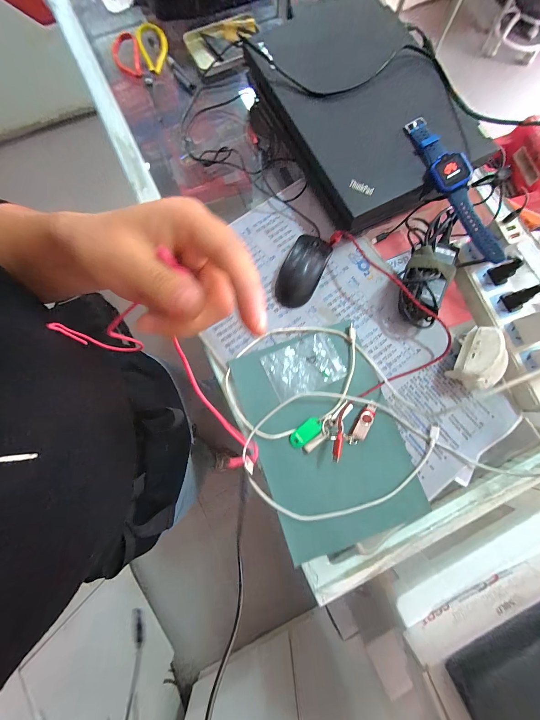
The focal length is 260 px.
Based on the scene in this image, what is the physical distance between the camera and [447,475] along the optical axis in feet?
1.117

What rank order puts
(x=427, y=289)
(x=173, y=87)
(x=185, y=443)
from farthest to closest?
(x=173, y=87) > (x=185, y=443) > (x=427, y=289)

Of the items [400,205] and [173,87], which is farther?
[173,87]

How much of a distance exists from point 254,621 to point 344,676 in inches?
16.43

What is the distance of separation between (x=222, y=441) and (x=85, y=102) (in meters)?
1.828

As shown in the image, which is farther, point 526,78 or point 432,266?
point 526,78

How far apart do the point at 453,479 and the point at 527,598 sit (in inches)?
5.74

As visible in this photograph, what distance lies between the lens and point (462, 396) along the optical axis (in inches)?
14.10

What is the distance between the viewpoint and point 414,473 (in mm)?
340

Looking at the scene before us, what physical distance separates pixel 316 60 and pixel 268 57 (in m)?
0.069

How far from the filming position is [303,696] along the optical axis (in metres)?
0.821

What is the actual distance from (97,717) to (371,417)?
1.146 m

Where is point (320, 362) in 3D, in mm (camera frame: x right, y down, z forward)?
(71, 3, 364)

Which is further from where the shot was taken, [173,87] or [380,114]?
[173,87]

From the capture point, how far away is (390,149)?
0.358m

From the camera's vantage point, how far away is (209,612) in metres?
1.135

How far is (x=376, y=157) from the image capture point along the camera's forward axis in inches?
13.99

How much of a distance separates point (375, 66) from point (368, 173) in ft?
0.532

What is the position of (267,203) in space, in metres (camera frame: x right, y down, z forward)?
(-0.004, -0.247, 0.408)

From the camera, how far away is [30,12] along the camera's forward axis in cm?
106.6

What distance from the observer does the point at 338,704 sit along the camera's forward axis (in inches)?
29.70

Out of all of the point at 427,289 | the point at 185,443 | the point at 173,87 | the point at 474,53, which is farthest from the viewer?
the point at 474,53

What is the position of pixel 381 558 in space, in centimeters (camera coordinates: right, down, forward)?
(14.0, 25.0, 32.8)
